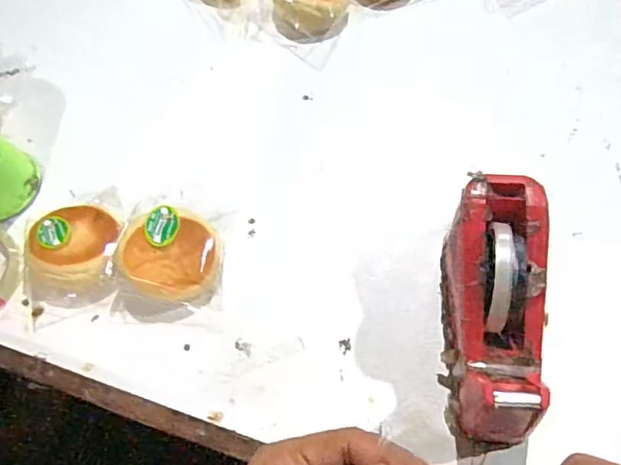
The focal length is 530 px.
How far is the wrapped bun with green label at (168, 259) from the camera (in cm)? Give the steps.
Endpoints: (114, 254), (223, 254)
Physical size ~ 10.7 cm
Size in pixels = 223 - 114 = 109 px
Depth = focal length * physical size / size in pixels = 530 * 10.7 / 109 = 52.0 cm
